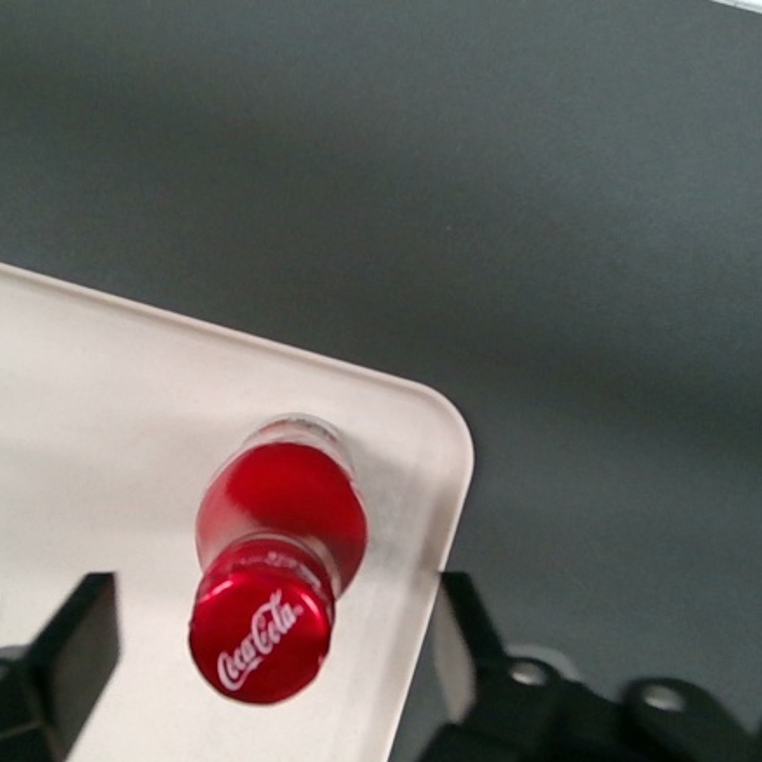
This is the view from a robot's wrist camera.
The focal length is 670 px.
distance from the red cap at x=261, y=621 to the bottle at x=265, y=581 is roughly 0.9 centimeters
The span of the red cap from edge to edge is 3.2 centimeters.
